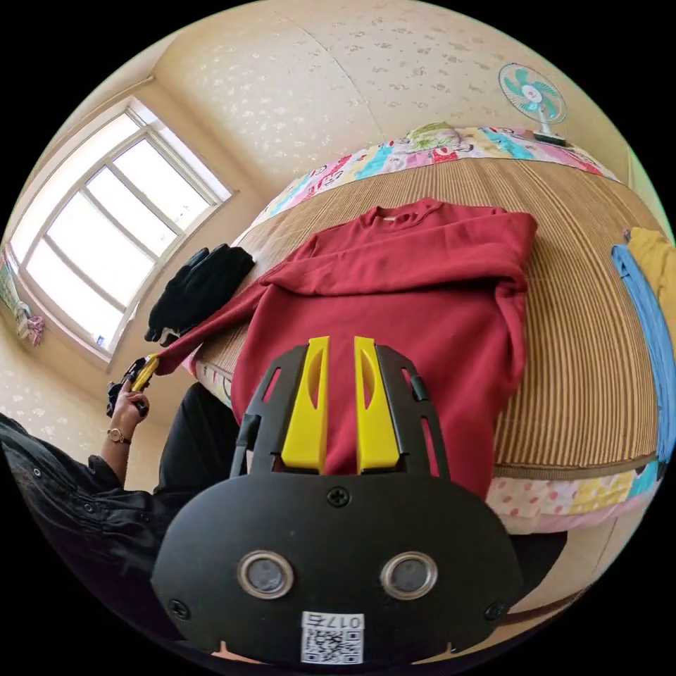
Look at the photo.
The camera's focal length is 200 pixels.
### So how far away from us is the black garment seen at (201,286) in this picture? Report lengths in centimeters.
Approximately 55.1 centimeters.

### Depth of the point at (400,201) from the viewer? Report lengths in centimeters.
Roughly 45.7 centimeters from the viewpoint.

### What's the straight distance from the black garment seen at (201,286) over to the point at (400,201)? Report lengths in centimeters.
About 67.2 centimeters, straight-line.

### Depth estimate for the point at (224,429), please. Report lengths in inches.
That's 18.7 inches.

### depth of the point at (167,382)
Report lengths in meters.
It's about 1.365 meters away.

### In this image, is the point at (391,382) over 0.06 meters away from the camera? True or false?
true

